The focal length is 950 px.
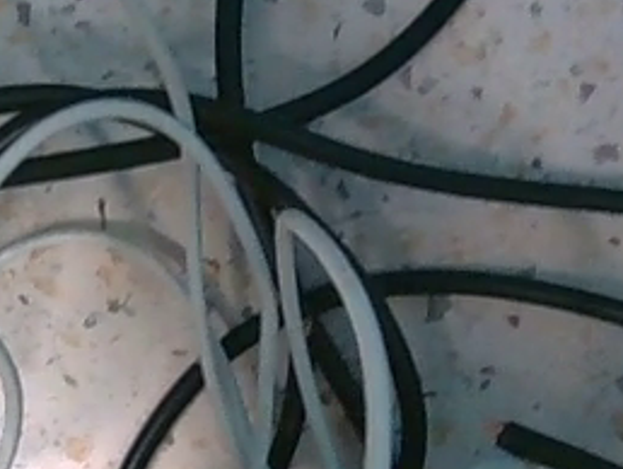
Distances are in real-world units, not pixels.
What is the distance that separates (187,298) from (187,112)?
2.5 centimetres

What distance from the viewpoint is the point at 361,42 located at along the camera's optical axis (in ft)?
0.40

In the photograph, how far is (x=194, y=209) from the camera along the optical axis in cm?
12.2

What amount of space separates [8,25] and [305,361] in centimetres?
5.7

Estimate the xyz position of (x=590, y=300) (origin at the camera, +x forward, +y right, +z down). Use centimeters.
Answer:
(11.6, 3.4, 0.8)

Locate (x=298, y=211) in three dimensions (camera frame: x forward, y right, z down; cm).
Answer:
(11.2, -0.2, -0.2)

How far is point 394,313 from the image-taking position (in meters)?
0.12

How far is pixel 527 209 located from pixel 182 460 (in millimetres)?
56

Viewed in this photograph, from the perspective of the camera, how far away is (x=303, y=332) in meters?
0.12

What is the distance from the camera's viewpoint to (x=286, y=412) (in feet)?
0.40

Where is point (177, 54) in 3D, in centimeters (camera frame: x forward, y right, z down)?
(12.3, -1.7, -2.3)

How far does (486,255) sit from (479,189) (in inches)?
0.45

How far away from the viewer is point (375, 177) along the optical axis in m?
0.11

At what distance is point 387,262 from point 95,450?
0.05 meters

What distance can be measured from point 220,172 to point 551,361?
0.161 feet

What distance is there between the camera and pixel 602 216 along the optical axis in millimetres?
122

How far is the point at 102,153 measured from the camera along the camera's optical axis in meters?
0.12

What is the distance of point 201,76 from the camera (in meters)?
0.12
